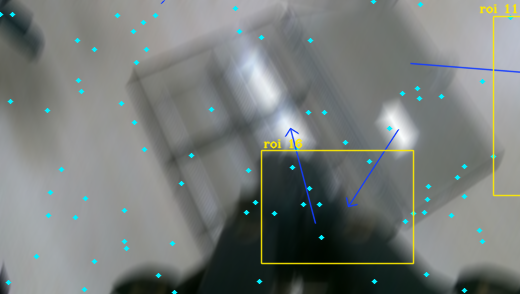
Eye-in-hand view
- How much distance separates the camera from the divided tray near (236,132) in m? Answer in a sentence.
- Its depth is about 0.277 m.
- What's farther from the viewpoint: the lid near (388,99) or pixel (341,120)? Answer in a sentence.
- It would be the lid near (388,99).
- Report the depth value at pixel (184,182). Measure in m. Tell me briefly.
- 0.267 m or so.
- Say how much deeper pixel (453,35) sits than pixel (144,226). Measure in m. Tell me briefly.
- Estimated 0.052 m.
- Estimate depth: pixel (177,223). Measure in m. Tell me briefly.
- Roughly 0.259 m from the viewpoint.
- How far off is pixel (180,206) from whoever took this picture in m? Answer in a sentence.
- It's 0.262 m away.
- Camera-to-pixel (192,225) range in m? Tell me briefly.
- Roughly 0.259 m.
